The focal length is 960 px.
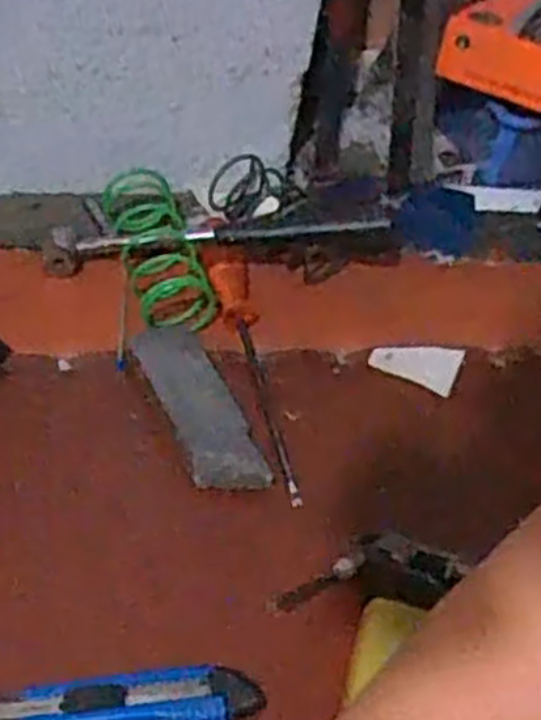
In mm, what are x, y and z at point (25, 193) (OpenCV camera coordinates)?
(-208, -140, 818)

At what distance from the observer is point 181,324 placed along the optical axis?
28.52 inches

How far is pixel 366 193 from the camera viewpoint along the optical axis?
0.862 m

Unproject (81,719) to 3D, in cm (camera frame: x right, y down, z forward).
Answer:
(-10.2, 19.5, 49.9)

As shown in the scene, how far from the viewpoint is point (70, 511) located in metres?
0.598

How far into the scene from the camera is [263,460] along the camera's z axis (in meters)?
0.638

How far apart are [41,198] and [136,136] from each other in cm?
9.5

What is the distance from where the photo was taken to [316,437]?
2.187 feet

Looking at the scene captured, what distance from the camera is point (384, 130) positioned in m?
0.914

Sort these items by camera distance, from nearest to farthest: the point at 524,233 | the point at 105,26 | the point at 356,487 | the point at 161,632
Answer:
the point at 161,632 → the point at 356,487 → the point at 105,26 → the point at 524,233

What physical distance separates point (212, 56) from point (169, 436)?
12.56 inches

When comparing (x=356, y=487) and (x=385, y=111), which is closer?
(x=356, y=487)

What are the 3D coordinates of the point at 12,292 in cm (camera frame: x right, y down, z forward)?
(-20.2, -5.2, 74.6)

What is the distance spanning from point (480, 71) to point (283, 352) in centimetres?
29.4

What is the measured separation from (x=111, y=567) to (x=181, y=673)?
3.39 inches

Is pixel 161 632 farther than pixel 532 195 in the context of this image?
No

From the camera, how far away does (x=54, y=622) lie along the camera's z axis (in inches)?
21.50

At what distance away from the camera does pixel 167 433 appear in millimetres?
639

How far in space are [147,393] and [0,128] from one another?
0.278m

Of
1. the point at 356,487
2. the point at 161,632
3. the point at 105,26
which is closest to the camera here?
the point at 161,632

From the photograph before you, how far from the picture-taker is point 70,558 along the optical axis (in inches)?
22.68

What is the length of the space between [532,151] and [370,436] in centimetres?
38.9
